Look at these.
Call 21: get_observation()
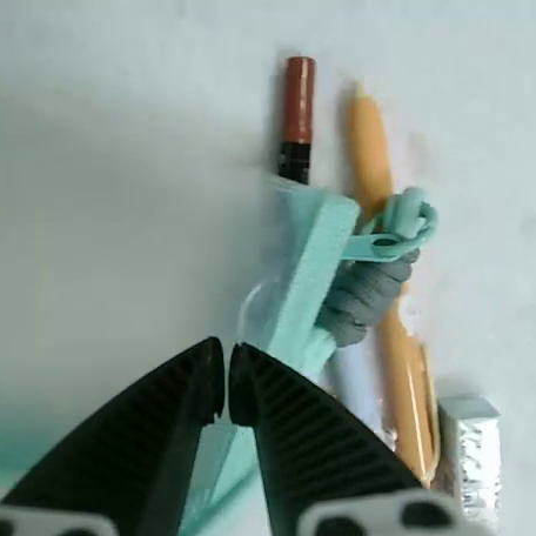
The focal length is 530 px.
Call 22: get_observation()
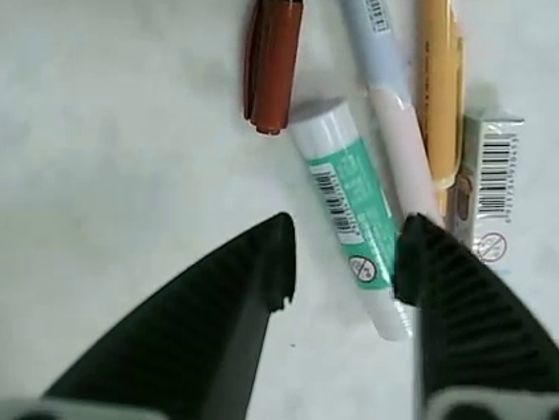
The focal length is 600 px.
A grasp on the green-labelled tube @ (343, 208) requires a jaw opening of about nineteen millimetres.
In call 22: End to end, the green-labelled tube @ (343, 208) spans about eighty-three millimetres.
